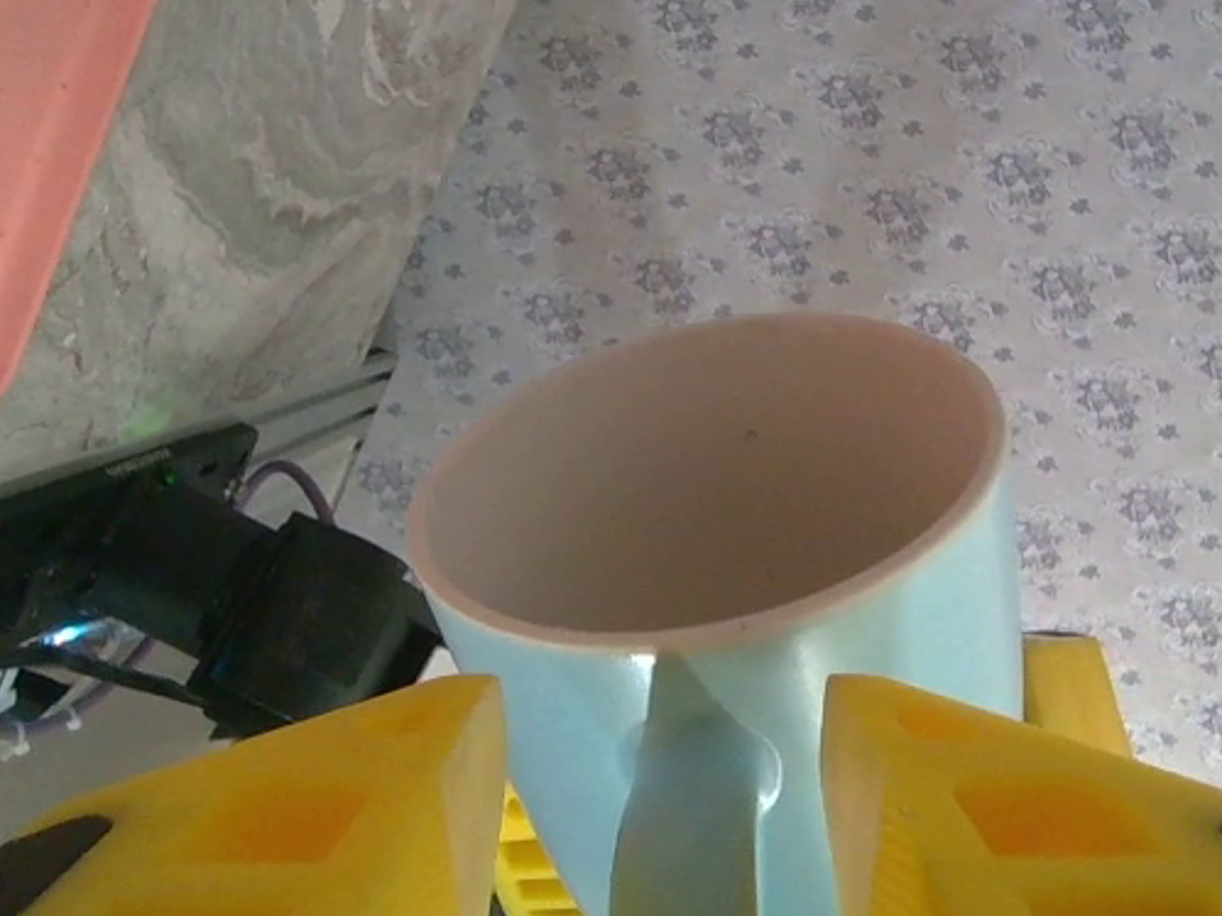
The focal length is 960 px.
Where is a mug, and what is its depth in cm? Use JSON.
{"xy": [721, 515], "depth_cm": 16.5}
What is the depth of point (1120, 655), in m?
0.71
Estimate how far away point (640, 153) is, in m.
0.69
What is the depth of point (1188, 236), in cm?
66.5
